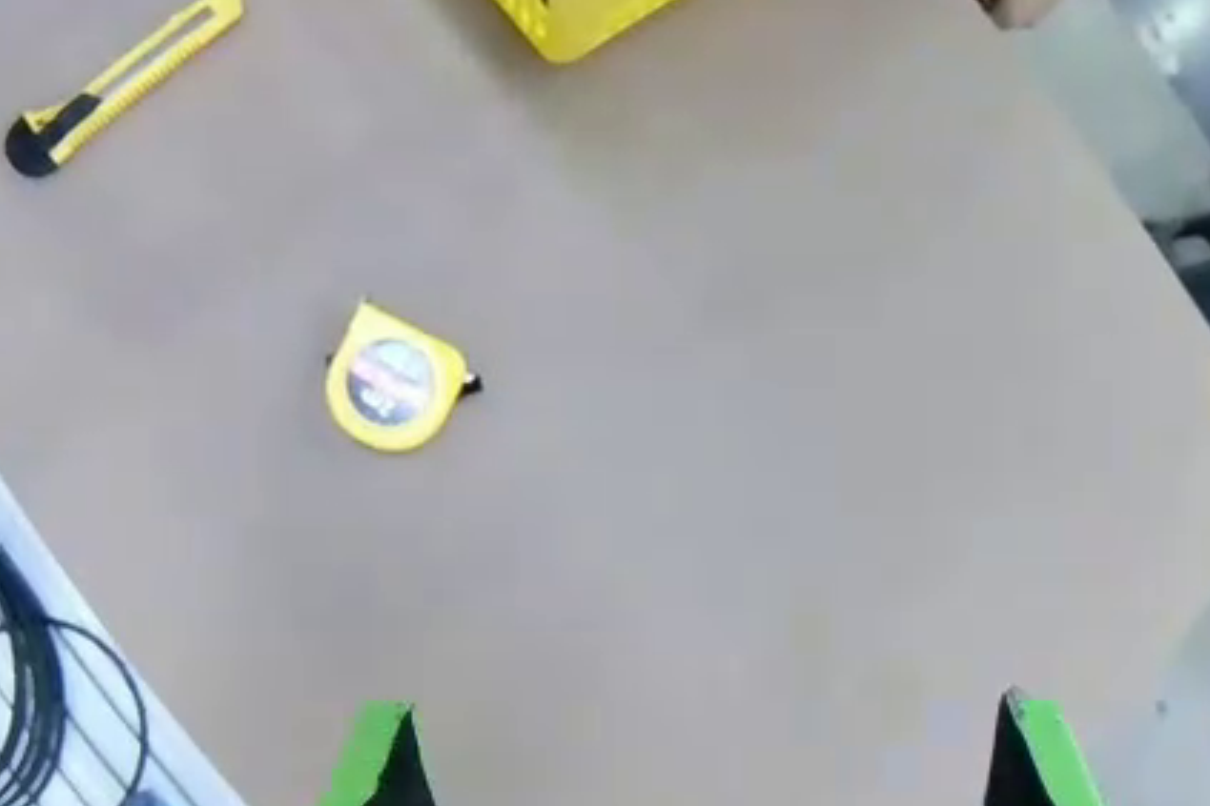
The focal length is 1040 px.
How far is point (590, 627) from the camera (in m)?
0.491
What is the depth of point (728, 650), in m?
0.508
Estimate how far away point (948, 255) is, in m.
0.565
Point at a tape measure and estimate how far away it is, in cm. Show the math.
Location: (396, 381)
Opposite edges: (332, 356), (447, 414)
Span in pixels = sqrt((447 - 332)^2 + (414 - 356)^2) = 129 px
True span: about 5.9 cm
Distance = focal length * true span / span in pixels = 1040 * 5.9 / 129 = 47.6 cm
